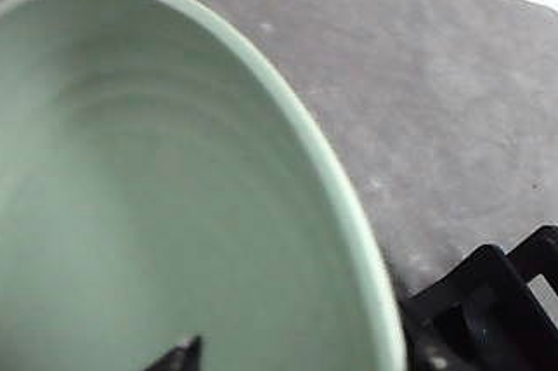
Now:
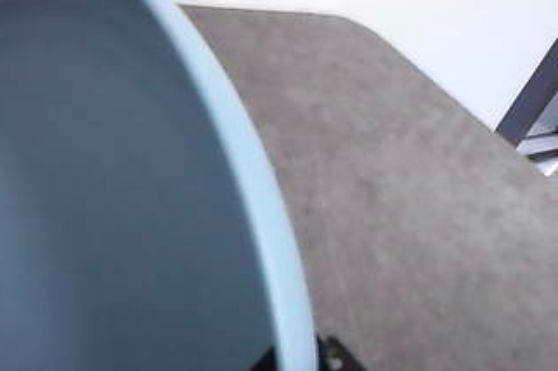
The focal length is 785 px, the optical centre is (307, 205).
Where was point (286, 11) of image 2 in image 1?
out of view
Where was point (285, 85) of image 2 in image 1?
[510, 68]
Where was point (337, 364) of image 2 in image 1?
on the gripper
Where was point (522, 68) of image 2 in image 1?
out of view
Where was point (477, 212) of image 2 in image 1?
out of view
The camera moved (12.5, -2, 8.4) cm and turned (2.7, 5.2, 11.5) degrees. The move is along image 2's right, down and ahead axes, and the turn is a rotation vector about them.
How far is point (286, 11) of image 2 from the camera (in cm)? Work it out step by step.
Same point in image 1: out of view, so can't triangulate
Depth by eye ≈ 88.0 cm
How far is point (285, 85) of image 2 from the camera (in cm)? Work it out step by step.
Same point in image 1: (510, 68)
Lens distortion: small
With the camera's turn undone = (510, 68) rotated by (-2.7, -5.2, -11.5) degrees = (408, 78)
Shift in x = 408 - 285 = 123 px
Pixels from centre = 408 - 307 = 101 px
Depth = (focal length · move right - pixels from centre · move ahead) / shift = (785 · 12.5 - 101 · 8.4) / 123 = (9812.5 - 848.4) / 123 = 8964.1 / 123 = 72.9 cm
